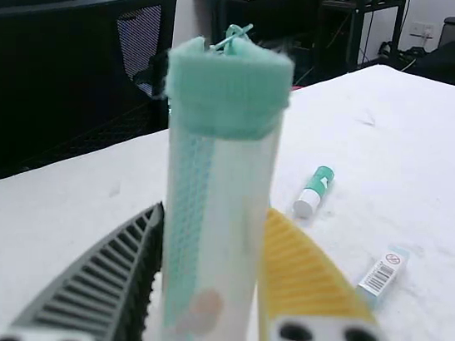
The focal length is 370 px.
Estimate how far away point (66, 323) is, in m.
0.086
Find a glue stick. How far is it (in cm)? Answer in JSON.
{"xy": [314, 189], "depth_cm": 39.1}
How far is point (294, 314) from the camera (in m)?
0.091
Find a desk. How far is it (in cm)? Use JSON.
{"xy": [32, 224], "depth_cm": 41.0}
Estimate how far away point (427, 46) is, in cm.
269.5
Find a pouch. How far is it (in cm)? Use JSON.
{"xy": [225, 133], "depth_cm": 9.1}
